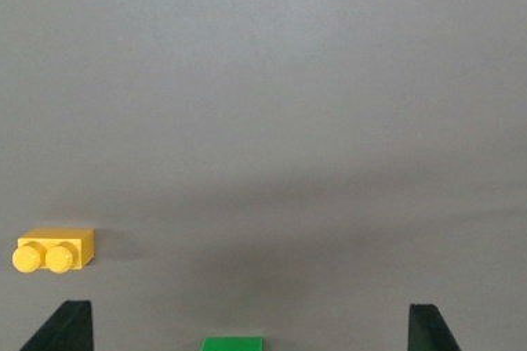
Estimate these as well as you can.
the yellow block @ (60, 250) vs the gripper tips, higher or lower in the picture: higher
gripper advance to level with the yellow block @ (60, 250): 33.7 centimetres
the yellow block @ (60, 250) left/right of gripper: left
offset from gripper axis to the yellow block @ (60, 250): left by 20.8 centimetres, down by 10.0 centimetres
